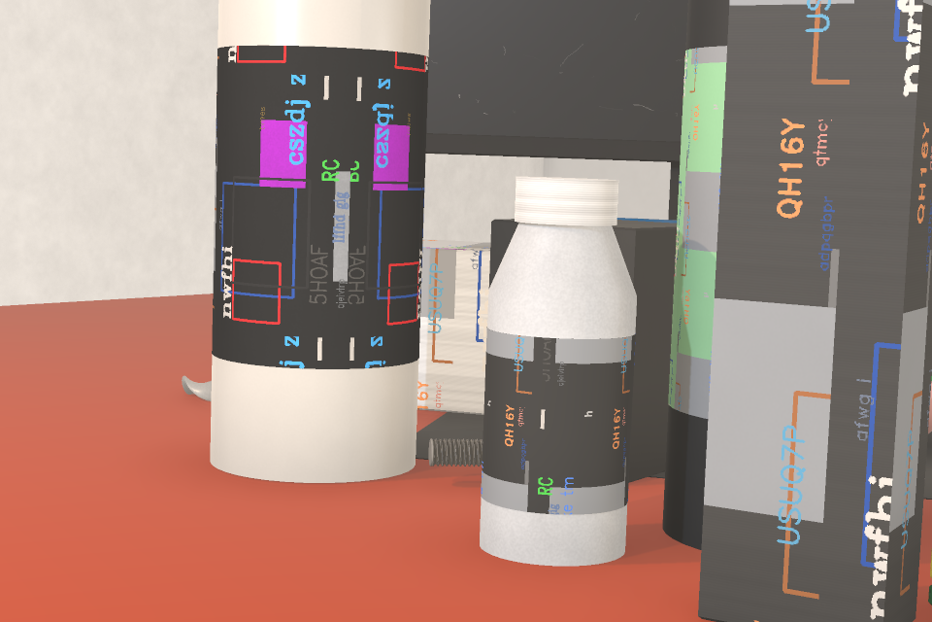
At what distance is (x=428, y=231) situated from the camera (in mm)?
4208

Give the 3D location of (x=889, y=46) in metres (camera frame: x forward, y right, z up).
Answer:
(0.362, 0.099, 0.062)

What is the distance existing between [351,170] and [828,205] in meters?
0.205

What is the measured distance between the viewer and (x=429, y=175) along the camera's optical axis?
4.189 metres

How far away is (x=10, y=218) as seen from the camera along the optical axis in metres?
3.097

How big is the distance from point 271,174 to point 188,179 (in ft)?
9.874

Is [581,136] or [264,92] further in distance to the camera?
[581,136]

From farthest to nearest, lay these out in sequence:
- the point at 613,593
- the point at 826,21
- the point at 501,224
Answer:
the point at 501,224 > the point at 613,593 > the point at 826,21

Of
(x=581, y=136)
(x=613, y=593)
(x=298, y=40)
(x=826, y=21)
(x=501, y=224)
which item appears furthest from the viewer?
(x=581, y=136)

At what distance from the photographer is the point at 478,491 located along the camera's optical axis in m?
0.538

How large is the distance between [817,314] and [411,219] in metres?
0.208

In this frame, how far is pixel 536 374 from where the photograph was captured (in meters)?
0.439

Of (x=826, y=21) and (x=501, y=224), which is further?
(x=501, y=224)

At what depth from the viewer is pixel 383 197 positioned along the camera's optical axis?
538 millimetres

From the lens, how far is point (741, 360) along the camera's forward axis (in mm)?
385

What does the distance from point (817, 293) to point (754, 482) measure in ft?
0.164

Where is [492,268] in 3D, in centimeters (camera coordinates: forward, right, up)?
(58.1, 1.0, 1.6)

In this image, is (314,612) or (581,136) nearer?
(314,612)

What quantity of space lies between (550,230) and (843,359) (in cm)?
10.2

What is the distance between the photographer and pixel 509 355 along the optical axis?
0.443m

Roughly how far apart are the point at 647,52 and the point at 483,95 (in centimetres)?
9.8

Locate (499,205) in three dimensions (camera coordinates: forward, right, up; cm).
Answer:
(446.7, 9.7, 30.4)

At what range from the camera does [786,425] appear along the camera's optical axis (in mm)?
381
